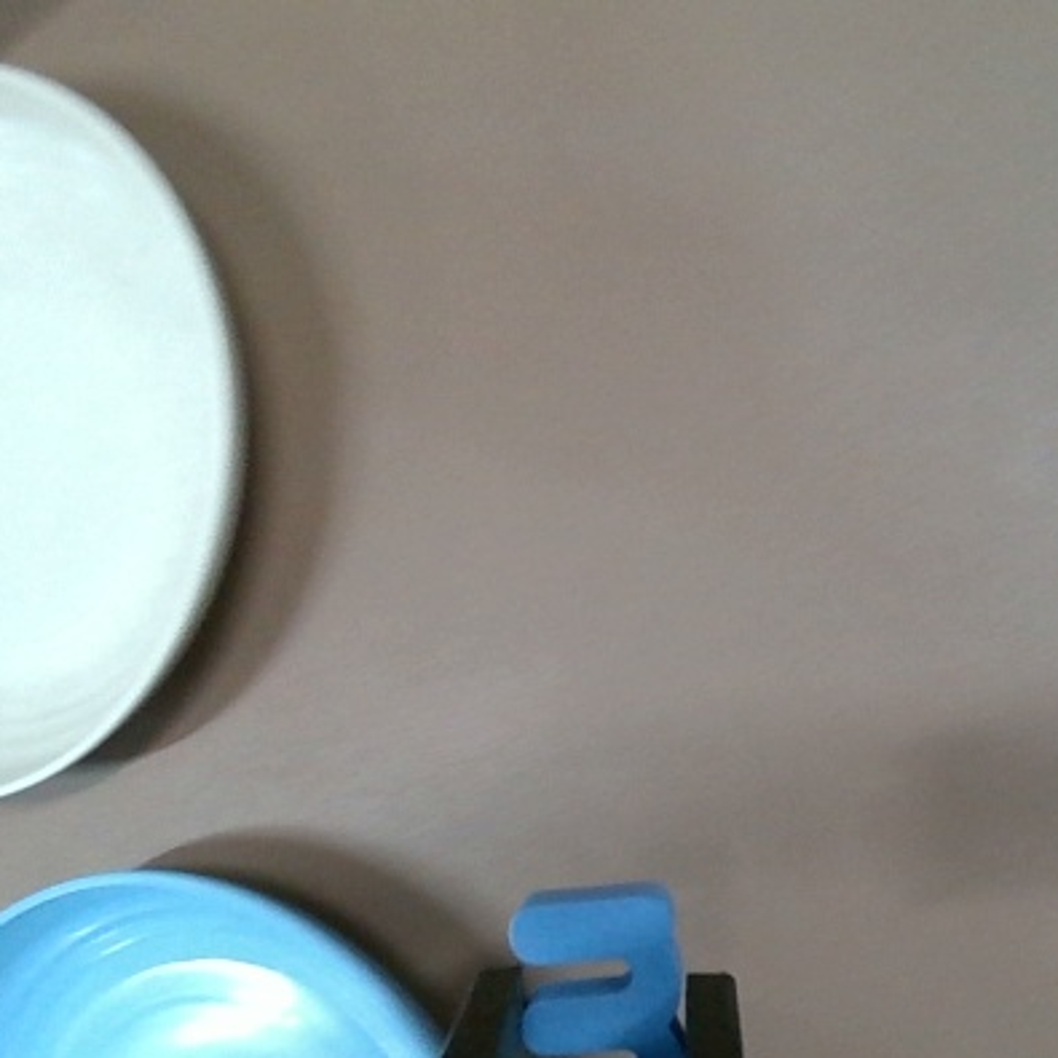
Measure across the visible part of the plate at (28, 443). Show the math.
Physical size ≈ 18.0 cm
Edge pixels: (26, 73), (26, 786)
Size in pixels = 786 - 73 = 713 px
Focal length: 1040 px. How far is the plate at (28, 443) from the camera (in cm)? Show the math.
Depth = focal length · physical size / size in pixels = 1040 · 18.0 / 713 = 26.3 cm
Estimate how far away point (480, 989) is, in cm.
15.2
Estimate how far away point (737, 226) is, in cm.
23.2
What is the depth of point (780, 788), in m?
0.233
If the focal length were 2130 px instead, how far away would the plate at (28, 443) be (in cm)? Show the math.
Depth = focal length · physical size / size in pixels = 2130 · 18.0 / 713 = 53.8 cm
